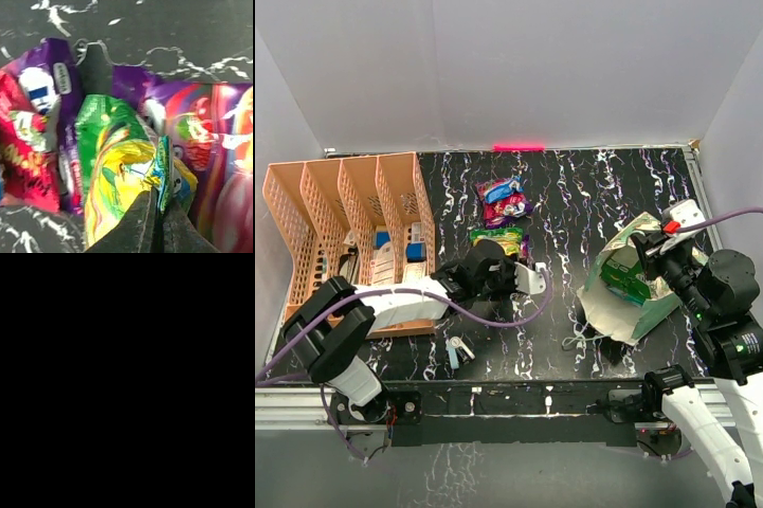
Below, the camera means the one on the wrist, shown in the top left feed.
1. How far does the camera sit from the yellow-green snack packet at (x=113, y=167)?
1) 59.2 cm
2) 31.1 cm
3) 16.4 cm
3
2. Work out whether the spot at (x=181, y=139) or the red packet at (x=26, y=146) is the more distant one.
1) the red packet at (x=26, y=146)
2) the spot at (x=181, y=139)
1
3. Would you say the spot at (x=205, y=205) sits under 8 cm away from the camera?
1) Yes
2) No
2
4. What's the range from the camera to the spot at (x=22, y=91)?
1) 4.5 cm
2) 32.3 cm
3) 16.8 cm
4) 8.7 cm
2
